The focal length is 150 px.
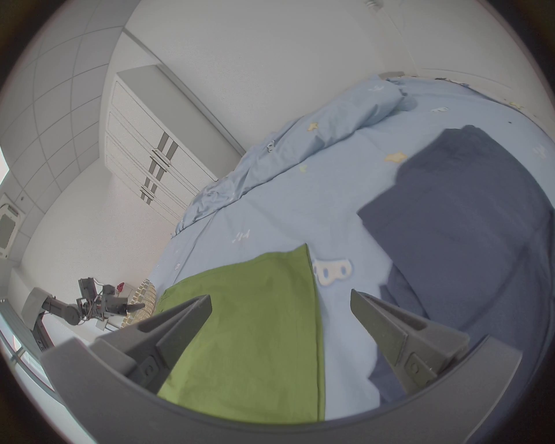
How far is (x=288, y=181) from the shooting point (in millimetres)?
375

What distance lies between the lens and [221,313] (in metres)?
0.19

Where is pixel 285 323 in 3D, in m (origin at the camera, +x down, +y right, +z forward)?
(0.106, 0.009, 0.139)

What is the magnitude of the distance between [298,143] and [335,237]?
33.6 cm

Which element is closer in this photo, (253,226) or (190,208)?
(253,226)

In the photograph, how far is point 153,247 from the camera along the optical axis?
222.6cm

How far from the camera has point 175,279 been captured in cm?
44.8

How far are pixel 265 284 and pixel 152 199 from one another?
7.599ft

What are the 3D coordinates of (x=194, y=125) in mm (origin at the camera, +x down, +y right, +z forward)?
(-913, -774, 1141)

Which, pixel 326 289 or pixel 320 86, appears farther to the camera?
pixel 320 86

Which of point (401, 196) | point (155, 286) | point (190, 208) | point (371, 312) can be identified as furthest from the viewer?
point (190, 208)

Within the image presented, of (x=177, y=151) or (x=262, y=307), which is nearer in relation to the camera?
(x=262, y=307)

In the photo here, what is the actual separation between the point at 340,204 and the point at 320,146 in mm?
248

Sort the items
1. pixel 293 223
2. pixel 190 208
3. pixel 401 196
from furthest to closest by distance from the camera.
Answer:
1. pixel 190 208
2. pixel 293 223
3. pixel 401 196

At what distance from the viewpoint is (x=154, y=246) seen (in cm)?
222.1

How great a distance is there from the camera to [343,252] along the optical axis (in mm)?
160

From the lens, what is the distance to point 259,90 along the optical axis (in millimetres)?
1044

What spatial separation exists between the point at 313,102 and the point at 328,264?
140.0 centimetres

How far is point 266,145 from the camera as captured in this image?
0.54 m

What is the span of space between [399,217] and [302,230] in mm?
132

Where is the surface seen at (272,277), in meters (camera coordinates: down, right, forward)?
(0.072, -0.005, 0.189)

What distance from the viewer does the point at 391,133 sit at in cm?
22.9

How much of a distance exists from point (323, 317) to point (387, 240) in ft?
0.33
